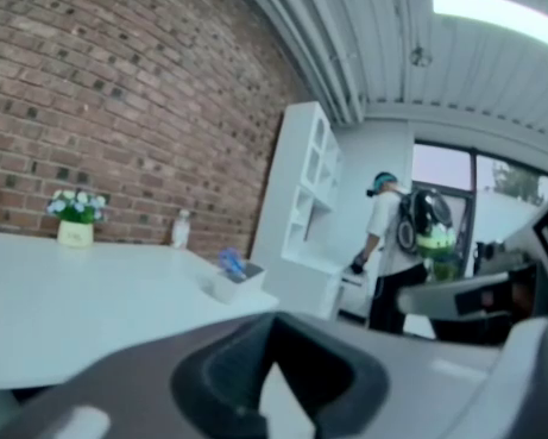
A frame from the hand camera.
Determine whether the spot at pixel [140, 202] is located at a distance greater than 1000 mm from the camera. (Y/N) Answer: N
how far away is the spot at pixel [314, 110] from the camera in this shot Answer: Approx. 1163 mm
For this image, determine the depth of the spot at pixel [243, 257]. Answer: Approx. 1293 mm
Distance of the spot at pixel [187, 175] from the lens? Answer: Approx. 816 mm
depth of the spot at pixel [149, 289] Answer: Approx. 363 mm
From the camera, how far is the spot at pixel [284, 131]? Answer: Approx. 1270 mm
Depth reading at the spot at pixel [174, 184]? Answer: Approx. 769 mm
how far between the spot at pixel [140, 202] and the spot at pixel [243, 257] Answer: Approx. 804 mm
